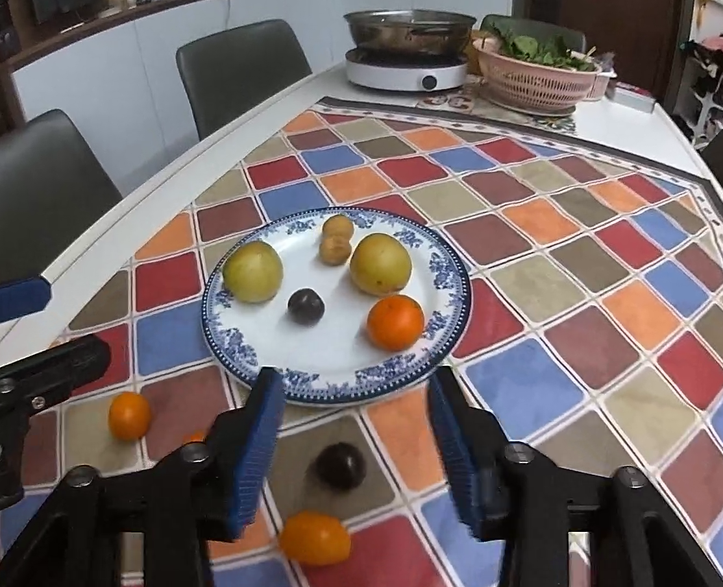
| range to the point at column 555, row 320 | 303mm |
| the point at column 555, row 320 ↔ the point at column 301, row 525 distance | 245mm |
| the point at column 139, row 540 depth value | 188mm |
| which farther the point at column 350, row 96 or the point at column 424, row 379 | the point at column 350, row 96 |
